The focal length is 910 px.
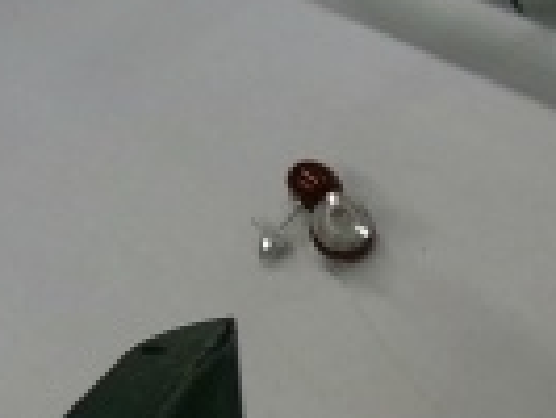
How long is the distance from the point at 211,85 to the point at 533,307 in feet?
0.32

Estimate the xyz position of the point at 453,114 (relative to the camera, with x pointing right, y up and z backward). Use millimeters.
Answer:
(34, 18, -178)

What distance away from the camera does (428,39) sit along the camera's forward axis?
7.60 inches

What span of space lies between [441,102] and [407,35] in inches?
0.89

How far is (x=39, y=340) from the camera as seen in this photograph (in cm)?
18.6

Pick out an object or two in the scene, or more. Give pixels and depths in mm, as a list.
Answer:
- silver pin (319, 211): 167 mm

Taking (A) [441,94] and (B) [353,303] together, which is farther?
(A) [441,94]

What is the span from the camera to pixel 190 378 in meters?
0.08

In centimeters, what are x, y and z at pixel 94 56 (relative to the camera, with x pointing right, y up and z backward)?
(-4.2, 3.6, -23.6)

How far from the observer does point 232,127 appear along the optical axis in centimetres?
20.1

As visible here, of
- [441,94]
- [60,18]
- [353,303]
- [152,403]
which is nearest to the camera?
[152,403]

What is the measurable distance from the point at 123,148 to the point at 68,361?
52 millimetres

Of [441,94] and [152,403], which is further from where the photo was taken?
[441,94]

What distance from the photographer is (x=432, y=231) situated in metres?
0.16

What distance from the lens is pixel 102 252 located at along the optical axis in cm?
19.3

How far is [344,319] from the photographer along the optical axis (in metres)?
0.16

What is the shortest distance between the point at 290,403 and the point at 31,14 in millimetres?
148

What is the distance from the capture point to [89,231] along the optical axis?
0.20 meters
